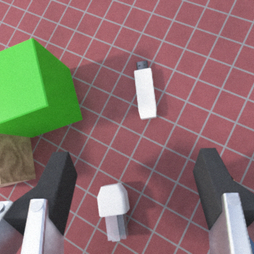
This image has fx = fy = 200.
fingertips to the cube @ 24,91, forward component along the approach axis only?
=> Roughly 2.9 cm
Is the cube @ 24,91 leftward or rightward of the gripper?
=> Left
